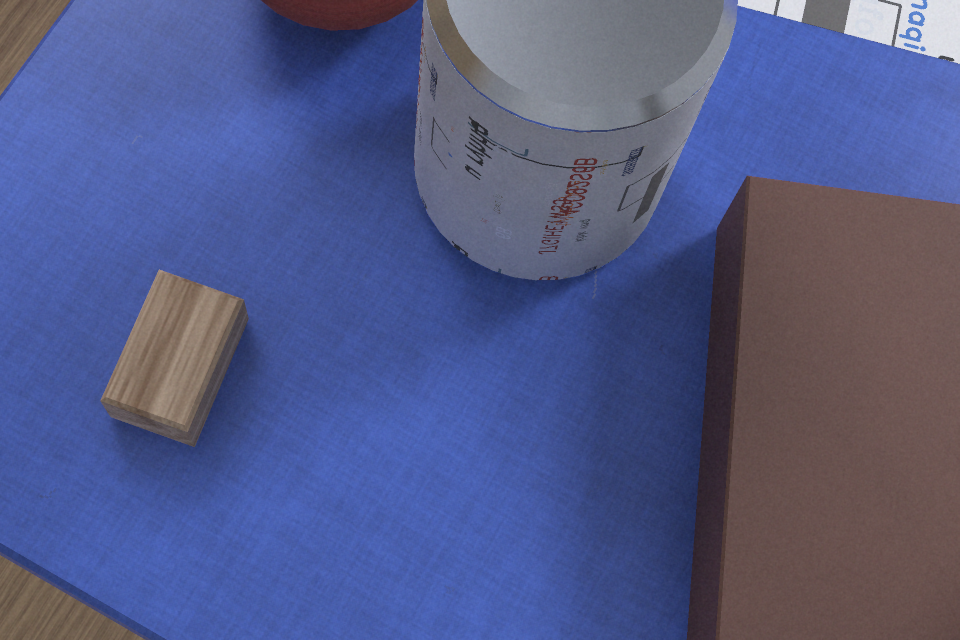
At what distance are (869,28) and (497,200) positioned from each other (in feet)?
0.518

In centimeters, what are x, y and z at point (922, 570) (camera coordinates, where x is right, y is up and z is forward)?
(11.2, -6.3, 39.2)

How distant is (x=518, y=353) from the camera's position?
17.56 inches

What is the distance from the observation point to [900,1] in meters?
0.491

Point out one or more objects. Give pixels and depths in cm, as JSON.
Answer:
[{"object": "block", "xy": [175, 358], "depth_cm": 41.9}]

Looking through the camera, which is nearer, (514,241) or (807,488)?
(807,488)

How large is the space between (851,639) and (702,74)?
5.71 inches

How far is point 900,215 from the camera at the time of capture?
423 mm

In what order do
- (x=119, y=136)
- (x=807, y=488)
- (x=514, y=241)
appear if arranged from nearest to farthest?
(x=807, y=488)
(x=514, y=241)
(x=119, y=136)

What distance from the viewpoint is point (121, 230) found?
45.0cm

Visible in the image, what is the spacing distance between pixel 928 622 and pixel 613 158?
14.1cm

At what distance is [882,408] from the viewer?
405mm

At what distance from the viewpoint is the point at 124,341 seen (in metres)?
0.440

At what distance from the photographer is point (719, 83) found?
0.478 metres

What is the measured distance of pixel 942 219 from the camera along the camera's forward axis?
1.389 feet

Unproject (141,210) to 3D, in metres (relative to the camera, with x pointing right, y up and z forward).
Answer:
(-0.099, 0.032, 0.452)

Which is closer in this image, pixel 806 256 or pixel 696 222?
pixel 806 256

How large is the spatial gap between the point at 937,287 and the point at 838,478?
6.1 centimetres
